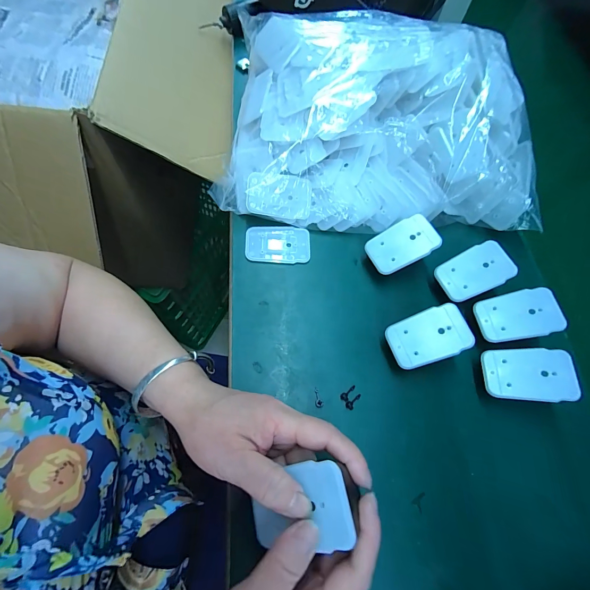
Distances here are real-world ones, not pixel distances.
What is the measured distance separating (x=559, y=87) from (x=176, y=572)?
4.164 ft

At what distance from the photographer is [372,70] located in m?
0.322

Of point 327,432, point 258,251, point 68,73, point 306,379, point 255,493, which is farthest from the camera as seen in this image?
point 68,73

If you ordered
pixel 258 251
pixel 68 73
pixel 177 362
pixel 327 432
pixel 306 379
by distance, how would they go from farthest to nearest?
pixel 68 73 > pixel 258 251 > pixel 306 379 > pixel 177 362 > pixel 327 432

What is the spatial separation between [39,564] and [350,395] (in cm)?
22.6

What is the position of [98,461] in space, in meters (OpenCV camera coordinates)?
(-0.132, 0.112, 0.208)

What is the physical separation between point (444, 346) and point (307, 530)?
7.28 inches

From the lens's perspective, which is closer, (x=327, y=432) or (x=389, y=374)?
(x=327, y=432)

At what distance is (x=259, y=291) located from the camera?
0.323 metres

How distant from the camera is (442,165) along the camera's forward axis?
33.4 cm

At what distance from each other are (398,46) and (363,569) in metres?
0.449

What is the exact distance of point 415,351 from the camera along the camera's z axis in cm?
28.2

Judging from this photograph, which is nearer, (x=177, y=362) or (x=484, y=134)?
(x=177, y=362)

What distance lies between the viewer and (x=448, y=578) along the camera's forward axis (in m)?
0.241

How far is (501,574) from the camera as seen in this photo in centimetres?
24.1

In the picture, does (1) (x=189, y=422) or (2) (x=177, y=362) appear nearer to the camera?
(1) (x=189, y=422)

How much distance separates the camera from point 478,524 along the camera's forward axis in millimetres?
254

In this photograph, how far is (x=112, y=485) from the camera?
8.64 inches

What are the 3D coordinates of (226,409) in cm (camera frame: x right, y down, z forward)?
(-4.5, 7.6, 20.5)

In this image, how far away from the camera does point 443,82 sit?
321 mm

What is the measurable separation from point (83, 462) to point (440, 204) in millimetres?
391

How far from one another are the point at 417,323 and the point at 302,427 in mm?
151

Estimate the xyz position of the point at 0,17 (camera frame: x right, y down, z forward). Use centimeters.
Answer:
(-48.5, -45.6, 51.0)
